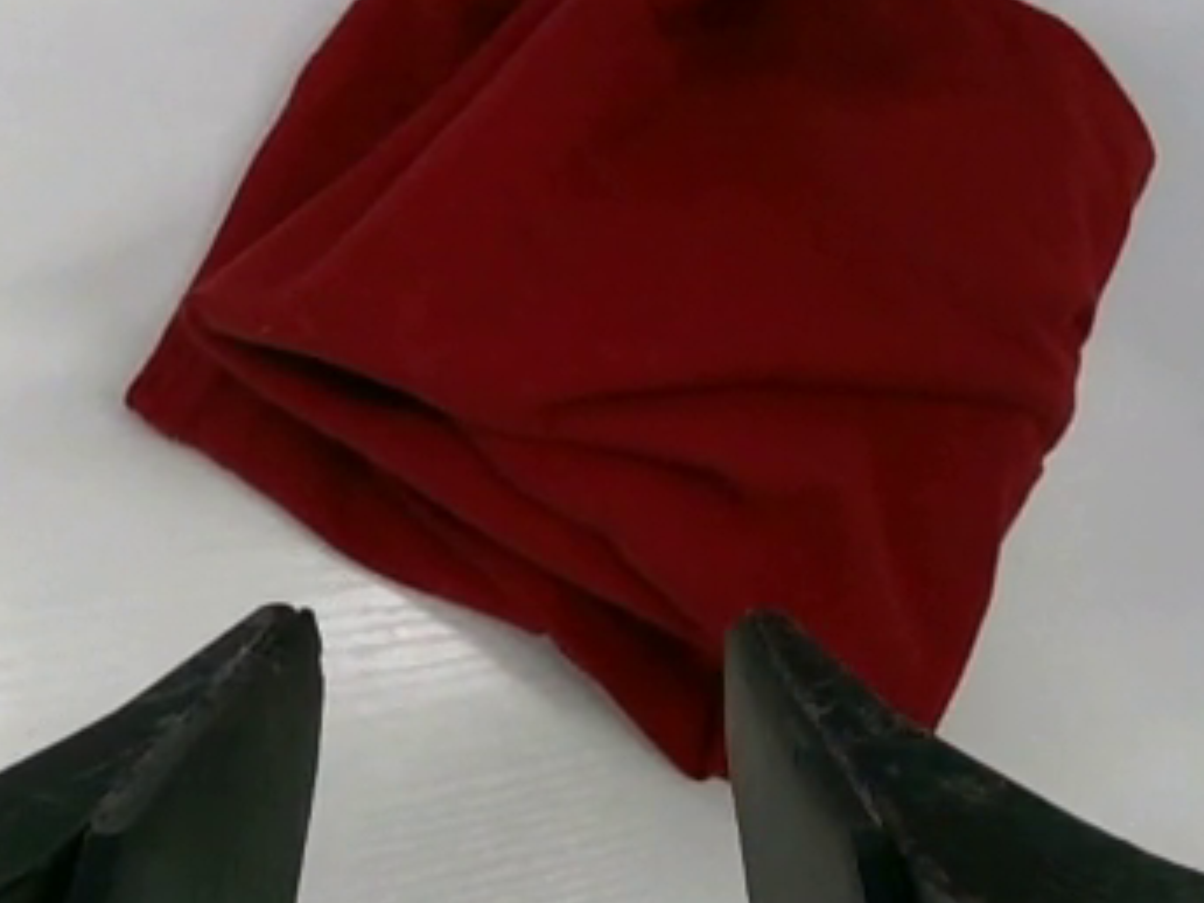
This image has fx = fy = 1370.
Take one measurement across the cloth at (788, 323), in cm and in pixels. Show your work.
Actual span ≈ 19.1 cm
Opposite edges: (334, 32), (1035, 481)
Span in pixels = sqrt((1035 - 334)^2 + (481 - 32)^2) = 832 px
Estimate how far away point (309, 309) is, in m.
0.251
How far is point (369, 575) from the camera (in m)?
0.302
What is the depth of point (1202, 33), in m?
0.440
